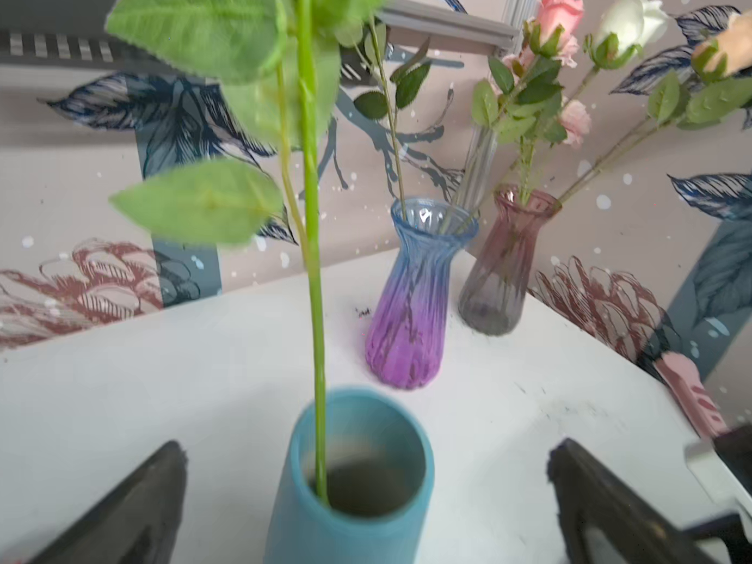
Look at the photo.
To give the blue vase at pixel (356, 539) more sideways clearance from the white rose at pixel (635, 18), which way should the blue vase be slid in the image, right or left?

left

Would a small move of the gripper to the camera's left take it farther from the white rose at pixel (635, 18)?

yes

If the gripper traveled in a straight line from the camera to each object, which trip would be longer, the white rose at pixel (635, 18) or the blue vase?

the white rose

